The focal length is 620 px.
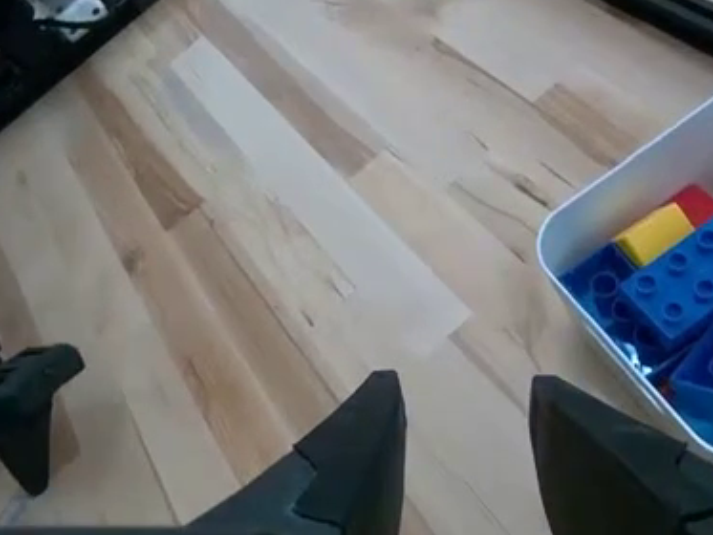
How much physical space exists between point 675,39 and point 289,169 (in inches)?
11.34

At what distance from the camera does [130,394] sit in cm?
44.5

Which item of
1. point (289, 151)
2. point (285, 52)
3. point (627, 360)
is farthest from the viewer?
point (285, 52)

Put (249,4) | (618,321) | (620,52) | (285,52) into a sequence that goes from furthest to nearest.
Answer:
(249,4) → (285,52) → (620,52) → (618,321)

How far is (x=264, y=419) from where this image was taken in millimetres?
393

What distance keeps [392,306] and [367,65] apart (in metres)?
0.219

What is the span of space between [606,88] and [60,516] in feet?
1.517

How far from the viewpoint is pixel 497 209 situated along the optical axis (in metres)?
0.396

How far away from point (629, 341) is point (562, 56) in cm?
25.0

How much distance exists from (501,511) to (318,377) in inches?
5.50

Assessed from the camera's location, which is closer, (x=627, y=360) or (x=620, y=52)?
(x=627, y=360)

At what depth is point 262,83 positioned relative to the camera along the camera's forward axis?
0.549 meters

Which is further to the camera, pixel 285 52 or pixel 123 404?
pixel 285 52

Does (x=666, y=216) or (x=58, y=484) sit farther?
(x=58, y=484)

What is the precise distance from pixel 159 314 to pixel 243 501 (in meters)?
0.429

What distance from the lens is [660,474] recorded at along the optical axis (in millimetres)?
65

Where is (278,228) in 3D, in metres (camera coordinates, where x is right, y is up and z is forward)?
(-0.056, 0.028, 0.464)

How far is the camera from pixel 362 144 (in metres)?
0.469

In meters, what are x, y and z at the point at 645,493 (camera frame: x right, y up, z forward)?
(0.032, -0.025, 0.065)

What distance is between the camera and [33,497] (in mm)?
436

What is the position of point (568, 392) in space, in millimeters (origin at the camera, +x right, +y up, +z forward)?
(33, -19, 93)

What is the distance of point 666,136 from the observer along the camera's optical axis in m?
0.281

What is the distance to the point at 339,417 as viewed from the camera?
0.085 meters
